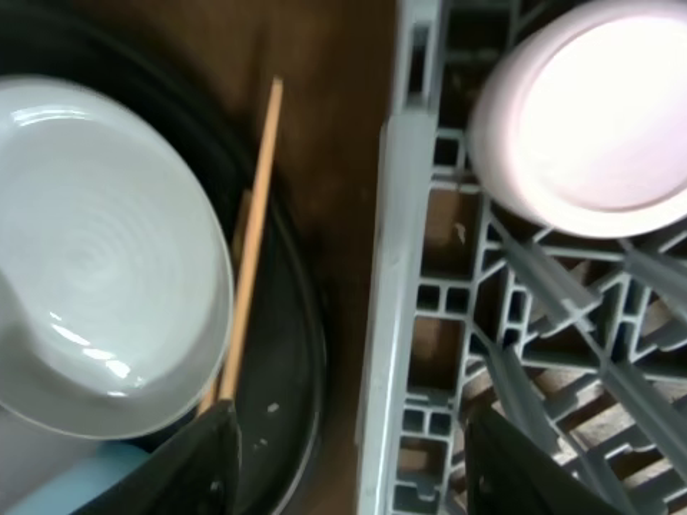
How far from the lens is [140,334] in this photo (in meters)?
0.26

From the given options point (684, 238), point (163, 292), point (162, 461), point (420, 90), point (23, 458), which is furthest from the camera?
point (23, 458)

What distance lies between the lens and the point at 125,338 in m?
0.26

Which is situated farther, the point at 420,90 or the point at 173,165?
the point at 173,165

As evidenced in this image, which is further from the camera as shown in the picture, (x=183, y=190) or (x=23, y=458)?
(x=23, y=458)

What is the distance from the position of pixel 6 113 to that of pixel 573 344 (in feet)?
0.97

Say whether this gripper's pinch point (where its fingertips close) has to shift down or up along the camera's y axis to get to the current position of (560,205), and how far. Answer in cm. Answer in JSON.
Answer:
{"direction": "up", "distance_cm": 4.8}

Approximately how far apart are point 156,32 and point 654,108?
212 mm

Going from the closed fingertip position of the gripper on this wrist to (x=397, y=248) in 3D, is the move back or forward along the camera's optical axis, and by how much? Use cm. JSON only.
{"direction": "forward", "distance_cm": 3.4}

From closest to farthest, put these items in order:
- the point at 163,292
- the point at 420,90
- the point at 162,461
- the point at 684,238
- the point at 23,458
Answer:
the point at 162,461 → the point at 420,90 → the point at 684,238 → the point at 163,292 → the point at 23,458

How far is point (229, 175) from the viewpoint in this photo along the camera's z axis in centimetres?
23.0

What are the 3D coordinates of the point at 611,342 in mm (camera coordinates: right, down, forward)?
(122, 39, 210)

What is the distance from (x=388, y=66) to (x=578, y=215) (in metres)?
0.13

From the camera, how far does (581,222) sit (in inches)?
4.63

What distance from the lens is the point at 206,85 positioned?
22.5cm

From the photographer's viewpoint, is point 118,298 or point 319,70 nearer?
point 319,70

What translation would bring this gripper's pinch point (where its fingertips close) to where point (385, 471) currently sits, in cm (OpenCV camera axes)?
(1.4, 3.5, 5.5)

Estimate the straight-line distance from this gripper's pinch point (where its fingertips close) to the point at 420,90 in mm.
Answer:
86

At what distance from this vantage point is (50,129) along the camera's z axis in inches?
9.06

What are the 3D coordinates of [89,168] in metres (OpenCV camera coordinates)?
(-0.129, -0.046, 0.235)

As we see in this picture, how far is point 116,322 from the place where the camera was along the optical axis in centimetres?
25.7

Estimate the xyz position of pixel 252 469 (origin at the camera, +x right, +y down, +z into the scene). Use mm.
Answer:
(-54, 126, 275)

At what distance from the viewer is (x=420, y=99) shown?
0.395 ft

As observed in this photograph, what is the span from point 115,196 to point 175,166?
0.04m

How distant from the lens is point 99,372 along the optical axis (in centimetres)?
26.7

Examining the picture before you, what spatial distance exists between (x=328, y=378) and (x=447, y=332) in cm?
6.6

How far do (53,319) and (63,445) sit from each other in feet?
0.29
